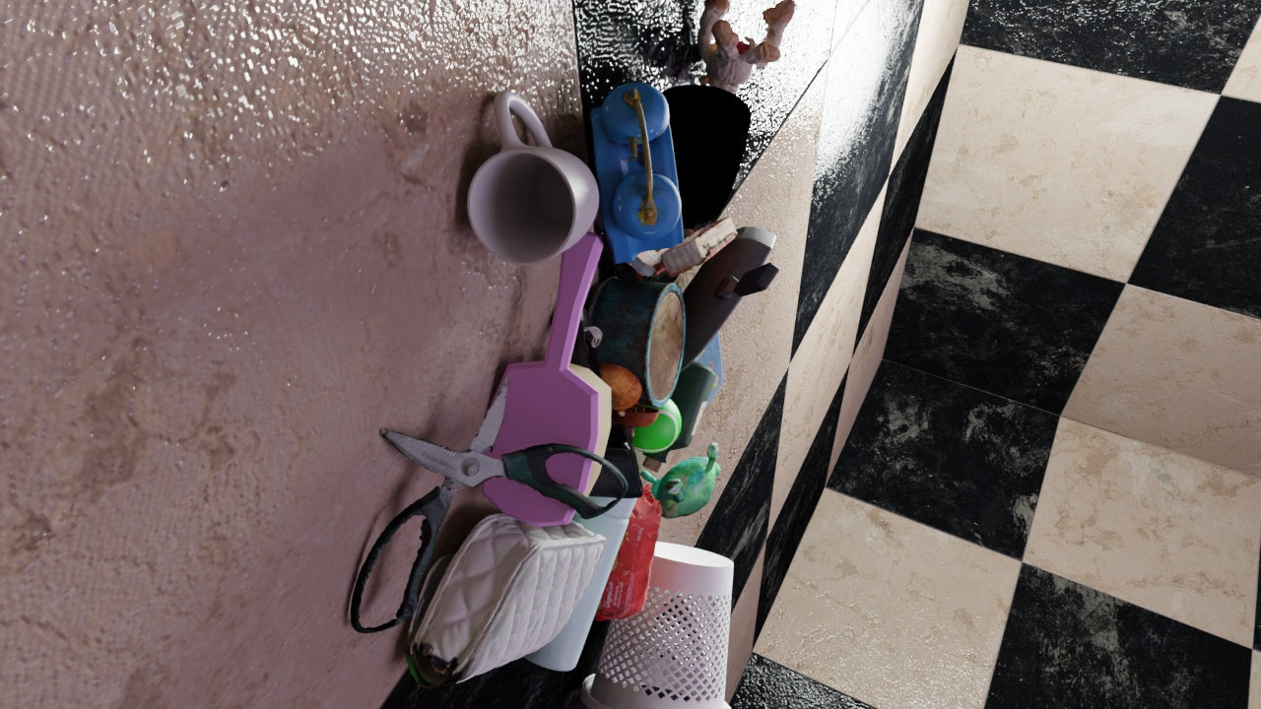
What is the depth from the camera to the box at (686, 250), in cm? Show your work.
Opposite edges: (637, 273), (737, 230)
True size parallel to the image plane ≈ 10.1 cm
Size in pixels = √((737 - 637)² + (273 - 230)²) = 109 px
Focal length ≈ 900 px
Depth = focal length × true size / size in pixels = 900 × 10.1 / 109 = 83.4 cm
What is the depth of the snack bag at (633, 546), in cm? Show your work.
Opposite edges: (650, 484), (602, 621)
True size parallel to the image plane ≈ 16.1 cm
Size in pixels = √((650 - 602)² + (621 - 484)²) = 145 px
Depth = focal length × true size / size in pixels = 900 × 16.1 / 145 = 99.9 cm
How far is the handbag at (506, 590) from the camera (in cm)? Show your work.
Opposite edges: (529, 524), (435, 687)
True size parallel to the image plane ≈ 15.8 cm
Size in pixels = √((529 - 435)² + (687 - 524)²) = 188 px
Depth = focal length × true size / size in pixels = 900 × 15.8 / 188 = 75.6 cm
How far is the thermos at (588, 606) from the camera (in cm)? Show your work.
Opposite edges: (623, 498), (559, 671)
True size parallel to the image plane ≈ 18.5 cm
Size in pixels = √((623 - 559)² + (671 - 498)²) = 184 px
Depth = focal length × true size / size in pixels = 900 × 18.5 / 184 = 90.5 cm
